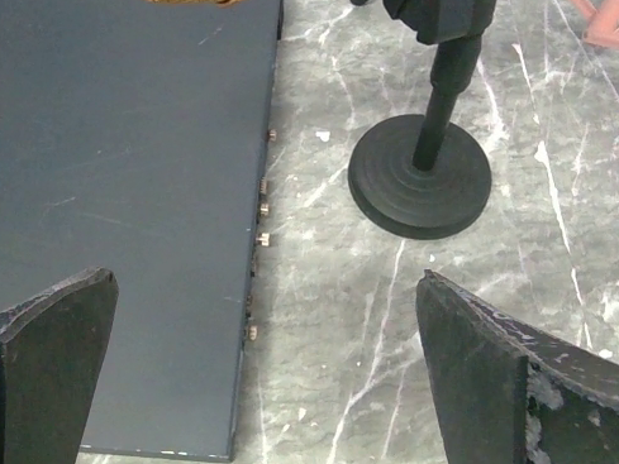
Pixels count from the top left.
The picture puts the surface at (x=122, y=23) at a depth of 454 millimeters.
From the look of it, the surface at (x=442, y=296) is 126 millimeters from the camera.
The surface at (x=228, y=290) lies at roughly 345 millimeters from the camera.
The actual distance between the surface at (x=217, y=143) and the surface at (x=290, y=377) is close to 173 millimeters.
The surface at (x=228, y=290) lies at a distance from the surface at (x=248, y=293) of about 13 millimeters.
